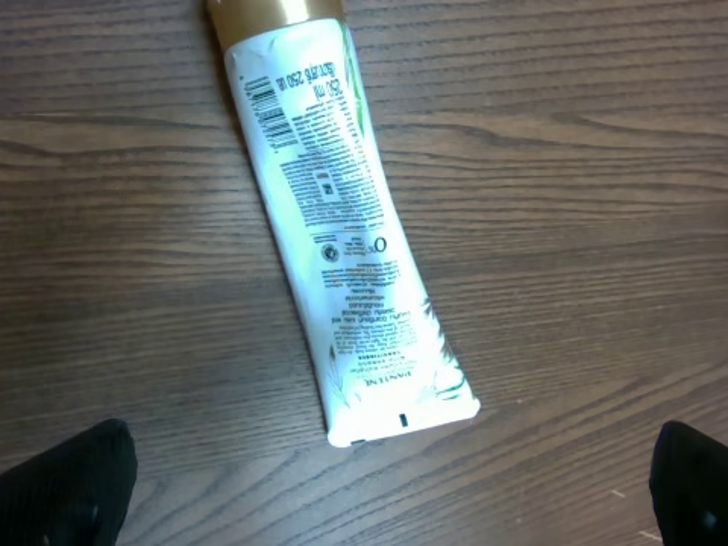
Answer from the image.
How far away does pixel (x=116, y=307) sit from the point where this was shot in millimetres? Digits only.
215
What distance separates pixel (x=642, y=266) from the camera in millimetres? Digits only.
294
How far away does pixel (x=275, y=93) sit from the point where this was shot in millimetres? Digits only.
181
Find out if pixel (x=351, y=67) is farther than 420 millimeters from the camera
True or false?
False.
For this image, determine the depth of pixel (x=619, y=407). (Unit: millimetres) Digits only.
312
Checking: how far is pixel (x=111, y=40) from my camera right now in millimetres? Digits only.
195
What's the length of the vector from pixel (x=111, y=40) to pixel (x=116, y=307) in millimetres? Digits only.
108
